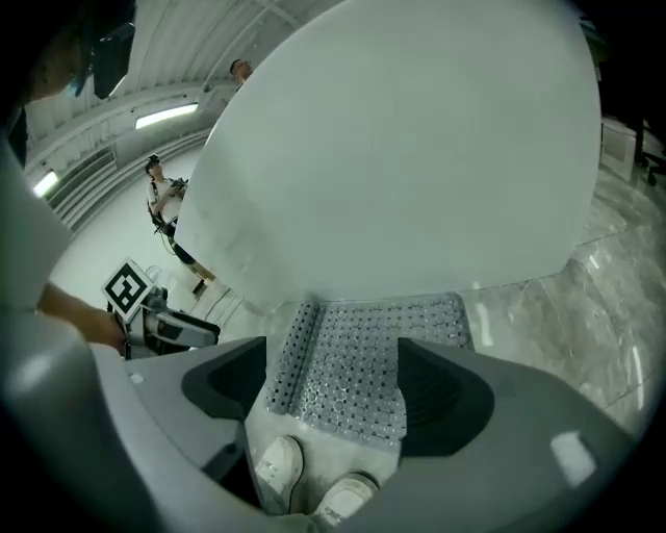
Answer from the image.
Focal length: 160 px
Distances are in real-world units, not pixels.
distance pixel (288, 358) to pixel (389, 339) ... 29.0 cm.
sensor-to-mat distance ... 34.9 cm.
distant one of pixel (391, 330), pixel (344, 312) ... Pixel (344, 312).
